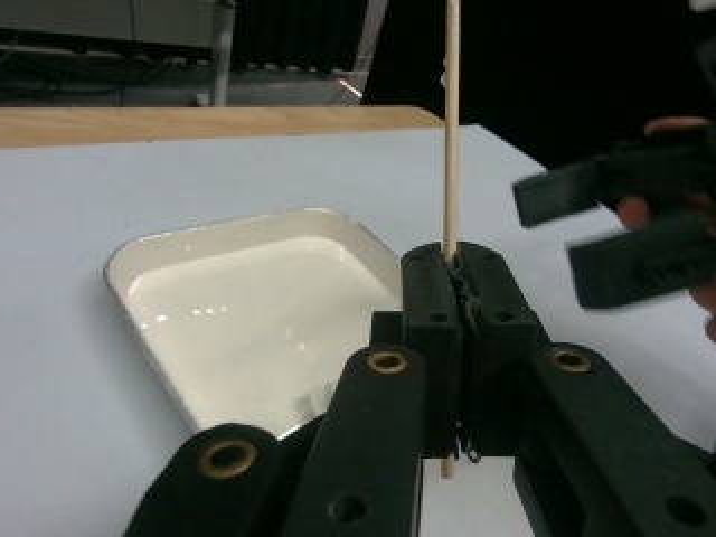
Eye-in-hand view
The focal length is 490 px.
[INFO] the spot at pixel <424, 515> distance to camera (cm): 19.6
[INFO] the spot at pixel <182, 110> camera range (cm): 46.6
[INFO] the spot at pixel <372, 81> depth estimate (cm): 137.1
